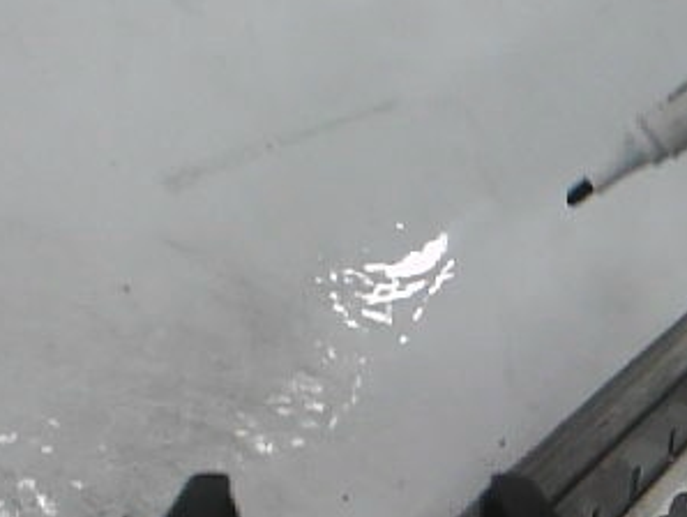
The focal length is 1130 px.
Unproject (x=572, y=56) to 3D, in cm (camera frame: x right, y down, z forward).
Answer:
(10.4, -9.1, 51.2)

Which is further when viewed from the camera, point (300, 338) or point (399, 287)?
point (399, 287)

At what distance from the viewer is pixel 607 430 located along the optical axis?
0.442 meters

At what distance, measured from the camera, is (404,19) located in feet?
1.501

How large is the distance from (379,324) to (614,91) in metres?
0.193

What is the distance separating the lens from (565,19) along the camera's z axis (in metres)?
0.518

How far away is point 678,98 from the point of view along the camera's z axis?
27.4 centimetres

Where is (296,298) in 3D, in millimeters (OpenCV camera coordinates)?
(-16, 14, 383)

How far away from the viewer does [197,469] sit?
343 mm

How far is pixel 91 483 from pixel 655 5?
0.380 meters

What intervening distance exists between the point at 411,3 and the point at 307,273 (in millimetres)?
138

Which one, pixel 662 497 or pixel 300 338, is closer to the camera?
pixel 300 338

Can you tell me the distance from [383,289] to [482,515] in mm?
300

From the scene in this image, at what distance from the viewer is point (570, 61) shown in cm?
51.0

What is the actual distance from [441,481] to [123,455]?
11.6 cm

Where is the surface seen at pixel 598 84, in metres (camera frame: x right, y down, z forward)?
(0.116, -0.079, 0.515)

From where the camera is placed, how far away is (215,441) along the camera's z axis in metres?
0.350

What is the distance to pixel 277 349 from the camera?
1.222 feet

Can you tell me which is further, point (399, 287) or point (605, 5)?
point (605, 5)

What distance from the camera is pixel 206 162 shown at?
38.0cm

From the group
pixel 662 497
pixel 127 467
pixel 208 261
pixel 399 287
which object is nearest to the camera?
pixel 127 467

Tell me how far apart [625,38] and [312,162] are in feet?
0.690

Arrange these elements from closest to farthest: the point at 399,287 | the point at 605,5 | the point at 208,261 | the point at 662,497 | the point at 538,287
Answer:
the point at 208,261 → the point at 399,287 → the point at 538,287 → the point at 605,5 → the point at 662,497
